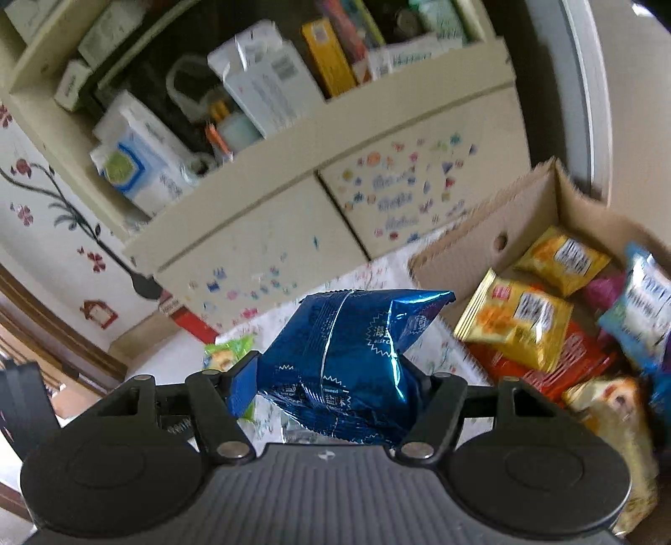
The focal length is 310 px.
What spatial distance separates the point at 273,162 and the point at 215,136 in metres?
0.077

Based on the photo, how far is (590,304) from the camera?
0.633ft

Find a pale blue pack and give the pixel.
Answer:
[646, 302]

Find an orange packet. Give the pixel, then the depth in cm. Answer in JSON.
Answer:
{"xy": [575, 356], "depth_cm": 16.6}

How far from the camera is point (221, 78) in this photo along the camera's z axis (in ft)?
0.824

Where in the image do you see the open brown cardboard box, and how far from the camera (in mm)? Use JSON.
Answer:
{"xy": [495, 218], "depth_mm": 242}

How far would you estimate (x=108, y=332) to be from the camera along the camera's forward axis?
3.732 ft

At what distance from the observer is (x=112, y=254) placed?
899mm

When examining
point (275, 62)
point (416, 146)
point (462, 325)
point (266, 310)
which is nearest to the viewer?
point (462, 325)

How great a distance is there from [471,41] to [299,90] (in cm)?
21.7

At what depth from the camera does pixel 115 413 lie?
0.214 feet

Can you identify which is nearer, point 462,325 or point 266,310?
point 462,325

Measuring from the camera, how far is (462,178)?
0.342m

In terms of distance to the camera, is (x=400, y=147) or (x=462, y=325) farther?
(x=400, y=147)

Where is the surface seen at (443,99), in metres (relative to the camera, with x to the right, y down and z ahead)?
(0.126, -0.201, 0.275)

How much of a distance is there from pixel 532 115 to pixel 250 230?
44.9 centimetres

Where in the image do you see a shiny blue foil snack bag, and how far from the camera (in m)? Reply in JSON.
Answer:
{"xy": [348, 356], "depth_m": 0.110}

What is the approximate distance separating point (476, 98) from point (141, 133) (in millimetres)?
385

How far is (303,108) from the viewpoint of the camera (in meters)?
0.284

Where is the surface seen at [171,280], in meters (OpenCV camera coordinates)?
(-0.216, -0.008, 0.398)

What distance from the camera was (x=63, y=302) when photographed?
99.4 centimetres
